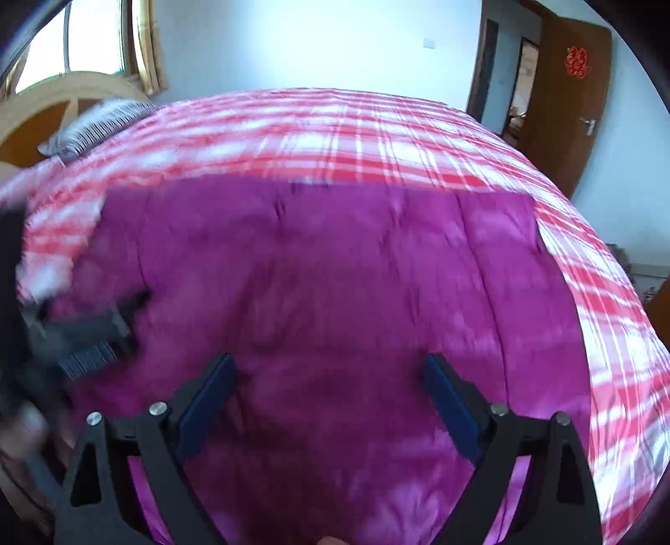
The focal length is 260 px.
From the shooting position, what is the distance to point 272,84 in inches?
58.57

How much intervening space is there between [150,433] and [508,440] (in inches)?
3.95

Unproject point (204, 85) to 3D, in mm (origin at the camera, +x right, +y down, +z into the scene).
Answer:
(-922, -1519, 1393)

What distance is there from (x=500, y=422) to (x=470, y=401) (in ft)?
0.053

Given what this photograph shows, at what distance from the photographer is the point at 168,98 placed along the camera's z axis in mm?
1392

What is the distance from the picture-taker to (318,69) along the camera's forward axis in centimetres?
142.6

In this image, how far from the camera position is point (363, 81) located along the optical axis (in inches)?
59.37

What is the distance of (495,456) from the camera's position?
0.045 metres

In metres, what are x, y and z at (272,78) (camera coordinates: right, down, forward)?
(-0.383, -1.522, 1.451)

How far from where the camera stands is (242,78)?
141.5cm

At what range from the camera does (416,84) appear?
58.95 inches

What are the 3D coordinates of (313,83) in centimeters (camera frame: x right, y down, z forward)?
(-8.6, -149.5, 150.8)

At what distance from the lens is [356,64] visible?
140.2 cm

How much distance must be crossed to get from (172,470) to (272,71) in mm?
2140

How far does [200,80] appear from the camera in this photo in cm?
135.2

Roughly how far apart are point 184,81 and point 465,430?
7.669 feet
